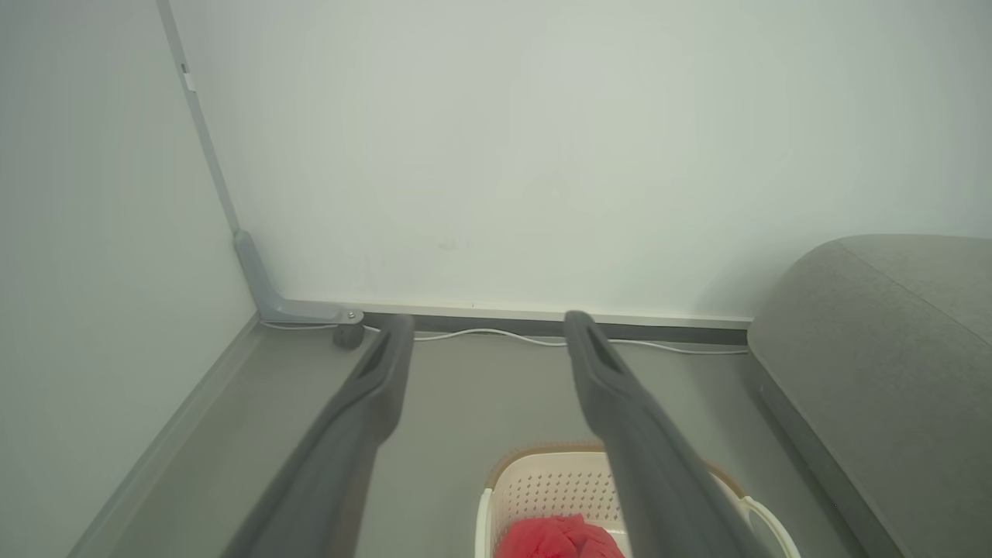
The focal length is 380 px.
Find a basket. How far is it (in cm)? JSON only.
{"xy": [549, 481], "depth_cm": 47.5}
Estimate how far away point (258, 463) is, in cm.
59.0
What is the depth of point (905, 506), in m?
0.399
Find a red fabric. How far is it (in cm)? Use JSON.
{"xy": [542, 537], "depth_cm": 45.4}
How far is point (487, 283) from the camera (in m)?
0.805
